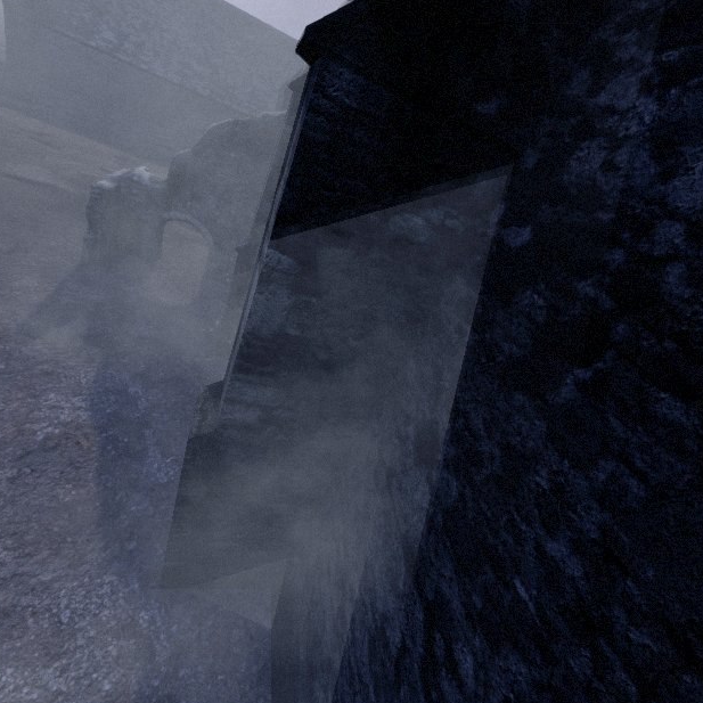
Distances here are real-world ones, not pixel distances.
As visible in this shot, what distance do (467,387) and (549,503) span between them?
67 centimetres

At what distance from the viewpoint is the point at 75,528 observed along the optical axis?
393cm

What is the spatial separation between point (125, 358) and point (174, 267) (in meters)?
4.20

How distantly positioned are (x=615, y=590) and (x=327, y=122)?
6.79 ft

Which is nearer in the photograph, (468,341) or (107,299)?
(468,341)

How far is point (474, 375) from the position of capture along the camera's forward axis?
6.06 feet

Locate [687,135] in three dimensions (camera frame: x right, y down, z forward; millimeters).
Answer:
(1078, -694, 1187)

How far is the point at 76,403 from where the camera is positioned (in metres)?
5.19

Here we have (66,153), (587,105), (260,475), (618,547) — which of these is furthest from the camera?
(66,153)

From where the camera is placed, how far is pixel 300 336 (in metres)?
2.34

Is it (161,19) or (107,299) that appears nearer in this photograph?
(107,299)

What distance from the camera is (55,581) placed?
3500 millimetres

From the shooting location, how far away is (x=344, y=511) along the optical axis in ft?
9.42

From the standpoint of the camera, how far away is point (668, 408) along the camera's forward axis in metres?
1.06

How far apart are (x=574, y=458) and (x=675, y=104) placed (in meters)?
1.25

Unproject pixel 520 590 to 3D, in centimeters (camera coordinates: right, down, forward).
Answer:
(63, 89, 135)

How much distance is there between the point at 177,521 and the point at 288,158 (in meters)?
3.07

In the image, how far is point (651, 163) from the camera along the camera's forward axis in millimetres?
1274

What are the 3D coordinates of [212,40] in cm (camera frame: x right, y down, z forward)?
(-1036, -2316, 2737)

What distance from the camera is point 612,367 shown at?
48.6 inches

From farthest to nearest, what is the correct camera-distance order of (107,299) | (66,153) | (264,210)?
(66,153)
(107,299)
(264,210)

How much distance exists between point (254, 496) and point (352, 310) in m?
1.98

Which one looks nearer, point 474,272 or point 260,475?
point 474,272
